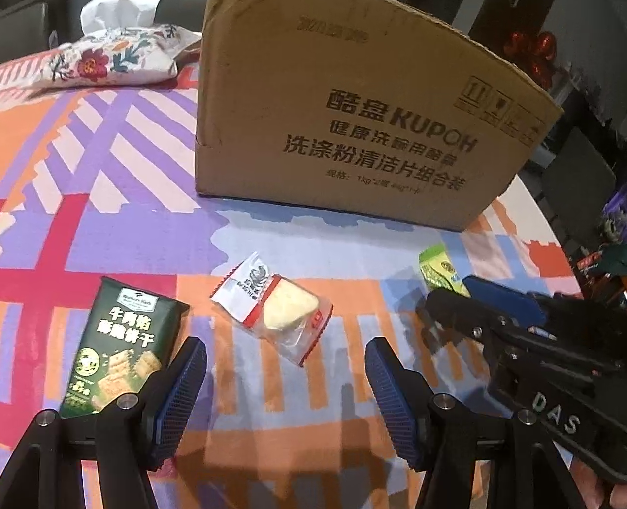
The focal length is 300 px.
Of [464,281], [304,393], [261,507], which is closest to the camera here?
[261,507]

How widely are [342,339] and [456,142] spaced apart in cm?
14.2

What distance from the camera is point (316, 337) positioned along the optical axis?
161 millimetres

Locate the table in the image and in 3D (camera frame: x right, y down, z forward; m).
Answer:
(43, 226), at (-0.184, -0.022, 0.146)

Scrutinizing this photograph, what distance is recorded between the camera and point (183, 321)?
5.77 inches

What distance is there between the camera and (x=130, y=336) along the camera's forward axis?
0.400 feet

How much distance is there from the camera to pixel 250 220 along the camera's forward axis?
19.7 cm

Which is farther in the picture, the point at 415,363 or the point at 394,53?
the point at 415,363

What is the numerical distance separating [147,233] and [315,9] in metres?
0.16

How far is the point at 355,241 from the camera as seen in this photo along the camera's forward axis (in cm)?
21.4

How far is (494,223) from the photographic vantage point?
29.3 centimetres

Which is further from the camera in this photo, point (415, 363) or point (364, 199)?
point (364, 199)

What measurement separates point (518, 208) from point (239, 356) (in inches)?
15.40

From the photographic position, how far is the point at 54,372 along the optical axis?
4.15 inches

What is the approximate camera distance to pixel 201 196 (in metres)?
0.20

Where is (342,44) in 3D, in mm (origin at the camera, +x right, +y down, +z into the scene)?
(16, -99, 117)

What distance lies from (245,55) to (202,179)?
8.8 cm

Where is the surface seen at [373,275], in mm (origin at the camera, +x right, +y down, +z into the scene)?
(41, 14, 201)
